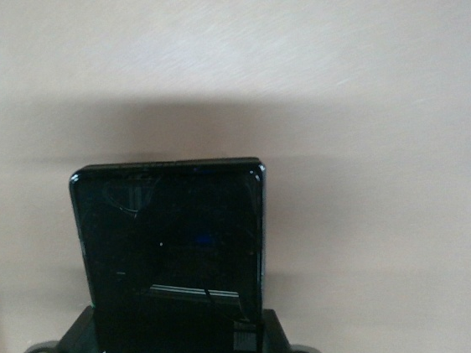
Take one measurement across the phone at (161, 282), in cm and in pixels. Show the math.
Real size ≈ 7.0 cm
Edges: (88, 285), (262, 278)
Size in pixels = √((262 - 88)² + (285 - 278)²) = 174 px
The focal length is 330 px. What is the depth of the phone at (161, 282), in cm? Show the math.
Depth = focal length × real size / size in pixels = 330 × 7.0 / 174 = 13.3 cm
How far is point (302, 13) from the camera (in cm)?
13.3
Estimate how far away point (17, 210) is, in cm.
16.5
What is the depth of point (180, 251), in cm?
12.3
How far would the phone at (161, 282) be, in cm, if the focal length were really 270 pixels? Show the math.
Depth = focal length × real size / size in pixels = 270 × 7.0 / 174 = 10.9 cm
